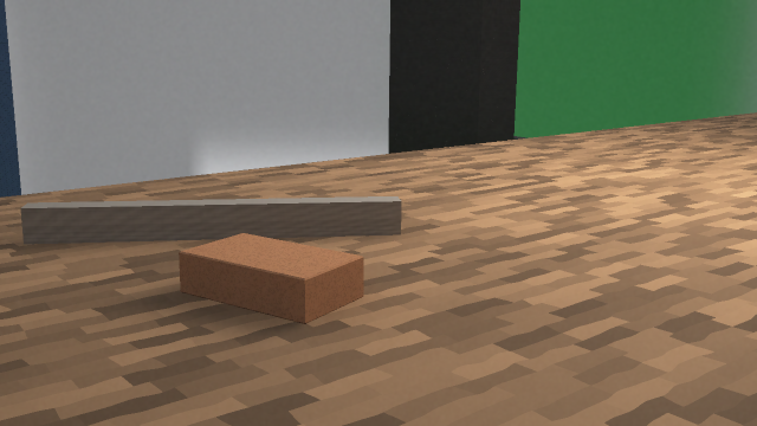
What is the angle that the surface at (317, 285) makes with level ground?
90 degrees
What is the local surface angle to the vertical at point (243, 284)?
0 degrees
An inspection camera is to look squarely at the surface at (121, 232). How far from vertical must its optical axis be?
90 degrees
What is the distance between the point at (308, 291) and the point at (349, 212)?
17.4 cm
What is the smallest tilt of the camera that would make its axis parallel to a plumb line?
77 degrees
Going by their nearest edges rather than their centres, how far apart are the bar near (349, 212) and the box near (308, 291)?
7.6 cm
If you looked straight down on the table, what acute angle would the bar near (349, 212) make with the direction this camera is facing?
82 degrees
